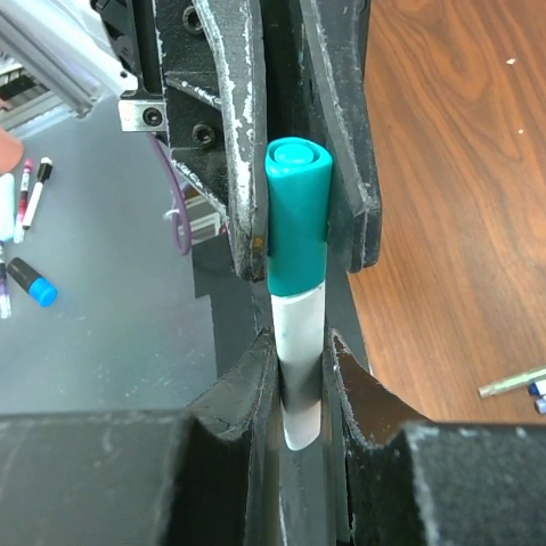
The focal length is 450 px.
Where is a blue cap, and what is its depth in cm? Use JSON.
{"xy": [42, 291], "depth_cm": 55.1}
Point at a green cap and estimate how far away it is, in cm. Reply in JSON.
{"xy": [299, 165], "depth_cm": 7.5}
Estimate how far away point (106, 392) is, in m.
0.477
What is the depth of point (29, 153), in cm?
69.4
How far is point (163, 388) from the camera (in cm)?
45.4
